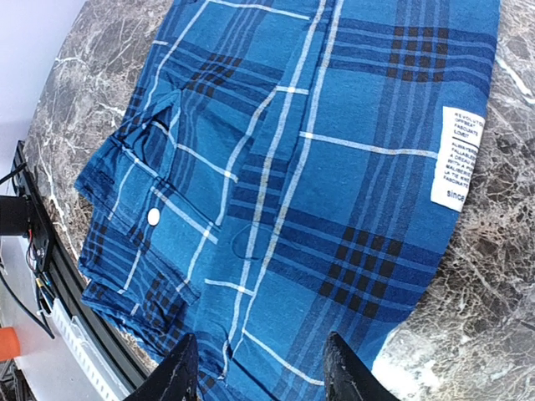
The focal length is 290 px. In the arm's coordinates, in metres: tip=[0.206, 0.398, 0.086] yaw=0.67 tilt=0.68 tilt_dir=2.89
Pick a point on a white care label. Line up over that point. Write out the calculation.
White care label: at (458, 155)
Spot straight below the gripper: (308, 306)
Offset right in the picture ~ 0.080 m
Offset up in the picture ~ 0.075 m
Picture right, in the arm's axes = (cos(yaw), sin(yaw)) = (cos(0.67), sin(0.67)) = (0.784, 0.621)
Picture up, in the arm's axes = (-sin(yaw), cos(yaw)) = (-0.621, 0.784)
Move = offset right * picture right + offset up * picture up = 0.080 * (0.784, 0.621) + 0.075 * (-0.621, 0.784) = (0.016, 0.108) m
New position = tip + move = (0.206, 0.398) + (0.016, 0.108) = (0.222, 0.506) m
Length of the move = sqrt(0.016**2 + 0.108**2) = 0.109 m
Already lined up (within 0.02 m)? 0.109 >= 0.02, so no
